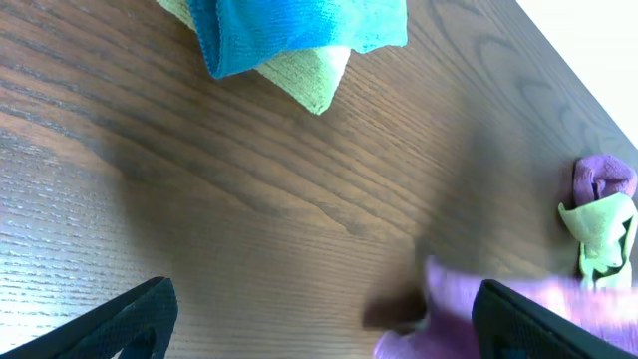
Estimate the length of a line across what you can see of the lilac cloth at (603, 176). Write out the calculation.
True size ≈ 6.9 cm
Opposite edges: (600, 155), (607, 196)
Apparent size = √((607 - 600)² + (196 - 155)²) = 42 px
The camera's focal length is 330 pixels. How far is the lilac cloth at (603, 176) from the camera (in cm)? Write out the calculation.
Distance = focal length · true size / apparent size = 330 · 6.9 / 42 = 54.2 cm
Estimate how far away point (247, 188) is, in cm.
21.6
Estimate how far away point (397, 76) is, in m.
0.30
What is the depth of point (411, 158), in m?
0.31
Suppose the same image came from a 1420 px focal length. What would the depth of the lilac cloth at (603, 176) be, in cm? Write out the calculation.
Distance = focal length · true size / apparent size = 1420 · 6.9 / 42 = 233.3 cm
